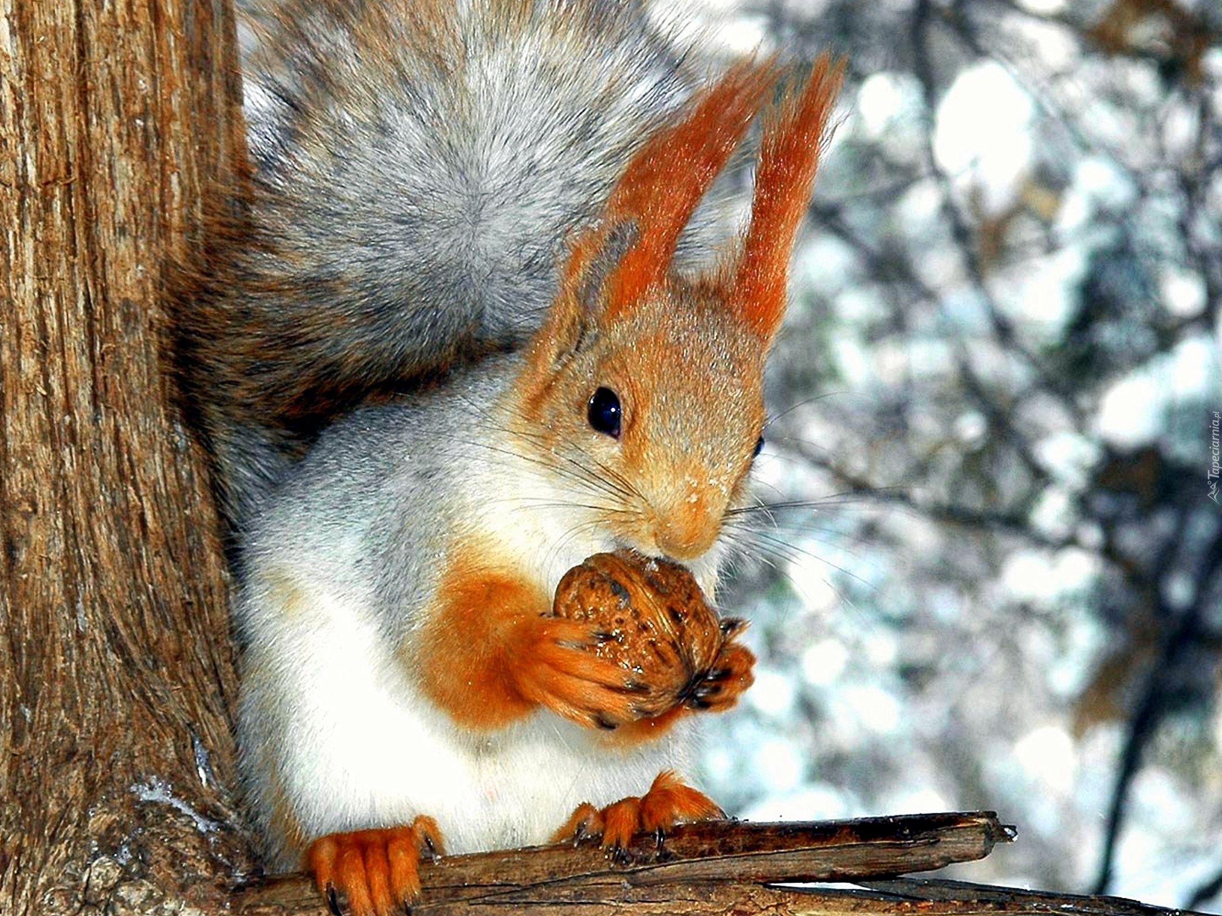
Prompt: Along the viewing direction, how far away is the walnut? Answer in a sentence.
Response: That's 43 centimeters.

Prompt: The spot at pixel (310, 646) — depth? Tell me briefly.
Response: About 47 centimeters.

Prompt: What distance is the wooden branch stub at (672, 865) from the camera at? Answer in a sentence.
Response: I'd estimate 40 centimeters.

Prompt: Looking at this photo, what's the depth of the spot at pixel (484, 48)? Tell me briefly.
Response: Maybe 49 centimeters.

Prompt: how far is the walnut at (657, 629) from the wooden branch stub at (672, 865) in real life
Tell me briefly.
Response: Close to 5 centimeters.

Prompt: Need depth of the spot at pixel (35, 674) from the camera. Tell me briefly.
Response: Approximately 43 centimeters.

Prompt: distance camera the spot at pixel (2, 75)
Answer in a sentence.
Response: It's about 43 centimeters away.

